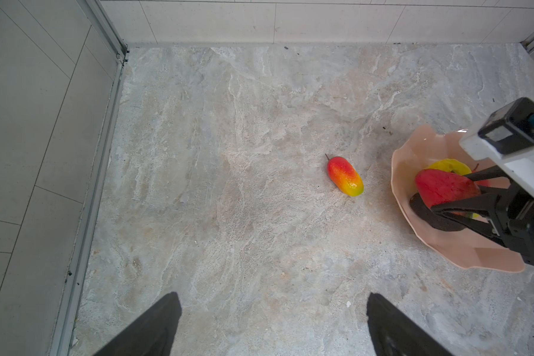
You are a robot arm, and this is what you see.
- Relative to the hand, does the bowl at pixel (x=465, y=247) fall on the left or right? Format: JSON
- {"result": "right"}
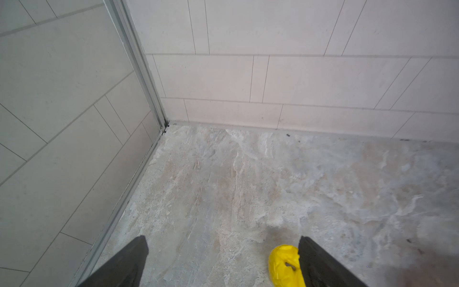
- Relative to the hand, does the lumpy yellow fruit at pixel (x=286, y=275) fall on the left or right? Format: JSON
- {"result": "right"}
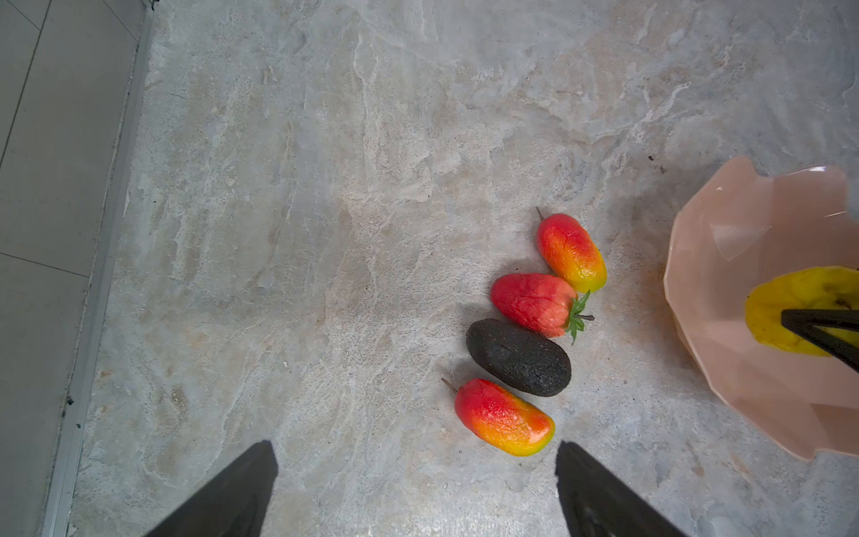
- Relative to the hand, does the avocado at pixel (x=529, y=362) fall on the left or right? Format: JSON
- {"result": "right"}
